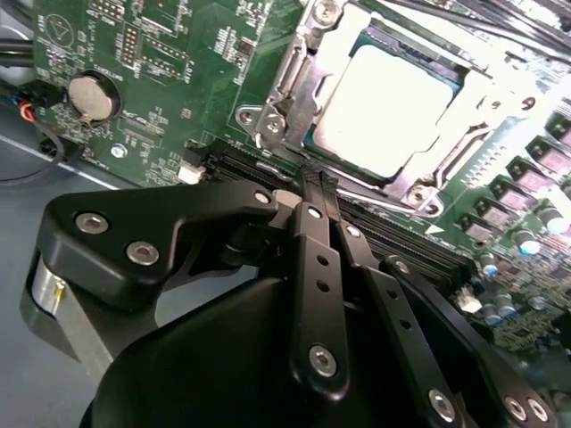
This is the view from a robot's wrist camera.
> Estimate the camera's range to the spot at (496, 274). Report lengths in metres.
0.178 m.
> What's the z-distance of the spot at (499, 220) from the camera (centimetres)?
15.3 cm from the camera.
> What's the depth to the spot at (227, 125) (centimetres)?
15.7 cm.
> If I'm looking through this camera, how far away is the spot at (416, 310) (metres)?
Maybe 0.105 m.
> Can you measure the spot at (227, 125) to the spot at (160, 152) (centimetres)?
3.9 cm or so.
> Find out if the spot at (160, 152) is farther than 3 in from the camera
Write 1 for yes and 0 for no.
1
